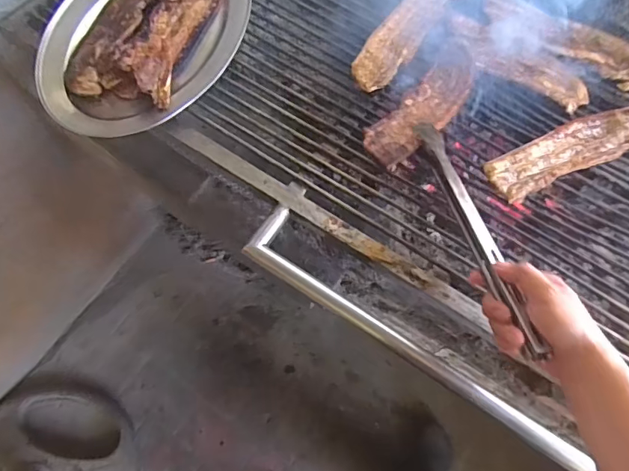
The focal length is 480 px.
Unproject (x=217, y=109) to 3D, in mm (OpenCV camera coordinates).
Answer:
(-137, -176, 666)

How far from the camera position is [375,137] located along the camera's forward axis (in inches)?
25.88

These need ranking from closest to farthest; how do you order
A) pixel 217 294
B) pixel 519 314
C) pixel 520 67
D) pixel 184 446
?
pixel 519 314, pixel 520 67, pixel 184 446, pixel 217 294

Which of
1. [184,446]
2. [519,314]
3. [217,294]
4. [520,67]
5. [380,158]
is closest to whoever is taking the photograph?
[519,314]

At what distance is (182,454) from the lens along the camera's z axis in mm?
1325

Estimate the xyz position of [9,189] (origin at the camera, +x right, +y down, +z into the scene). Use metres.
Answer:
(-0.655, -0.098, 1.006)

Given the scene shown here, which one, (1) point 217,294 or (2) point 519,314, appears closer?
(2) point 519,314

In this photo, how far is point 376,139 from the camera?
65.5 cm

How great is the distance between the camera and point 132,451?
1.308m

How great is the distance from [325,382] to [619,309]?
3.147ft

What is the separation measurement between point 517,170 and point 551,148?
66 mm

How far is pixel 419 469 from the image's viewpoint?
4.380ft

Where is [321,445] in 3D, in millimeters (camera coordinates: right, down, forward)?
(17, 600, 1350)

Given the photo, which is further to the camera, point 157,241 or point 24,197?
point 157,241

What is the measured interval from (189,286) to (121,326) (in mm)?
239

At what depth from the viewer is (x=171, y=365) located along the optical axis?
1445 millimetres

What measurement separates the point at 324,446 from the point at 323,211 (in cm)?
97.1

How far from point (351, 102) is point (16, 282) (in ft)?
3.310

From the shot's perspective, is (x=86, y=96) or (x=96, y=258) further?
(x=96, y=258)

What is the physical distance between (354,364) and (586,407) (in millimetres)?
1030

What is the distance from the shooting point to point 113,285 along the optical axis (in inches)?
59.55

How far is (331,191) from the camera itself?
645mm

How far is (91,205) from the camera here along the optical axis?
49.85 inches
